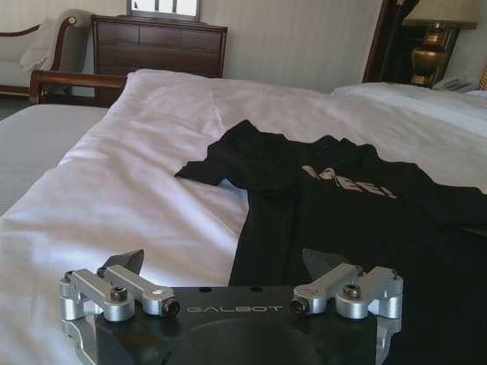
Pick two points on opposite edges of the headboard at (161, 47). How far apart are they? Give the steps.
Physical span ≈ 111.5 cm
Endpoints: (94, 45), (224, 49)
Span in the image = √((224 - 94)² + (49 - 45)²) = 130 px
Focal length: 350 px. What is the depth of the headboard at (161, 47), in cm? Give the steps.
Distance = focal length · physical span / span in the image = 350 · 111.5 / 130 = 300.2 cm
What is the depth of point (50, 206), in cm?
41.7
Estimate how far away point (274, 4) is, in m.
3.353
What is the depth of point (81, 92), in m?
3.442
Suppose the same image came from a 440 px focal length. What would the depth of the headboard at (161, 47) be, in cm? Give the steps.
Distance = focal length · physical span / span in the image = 440 · 111.5 / 130 = 377.4 cm
